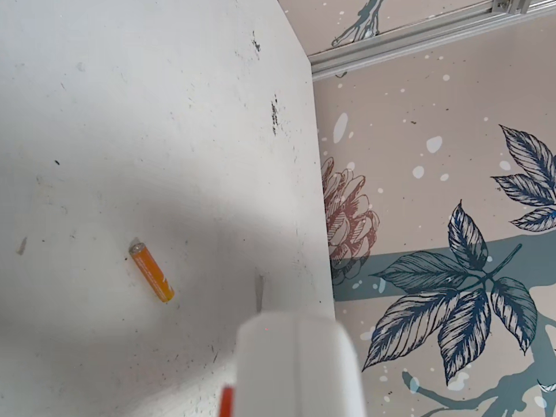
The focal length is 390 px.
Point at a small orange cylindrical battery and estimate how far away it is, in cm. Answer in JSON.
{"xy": [140, 251], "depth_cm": 24.6}
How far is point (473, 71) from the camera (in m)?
0.787
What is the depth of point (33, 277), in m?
0.183
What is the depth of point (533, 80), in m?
0.745
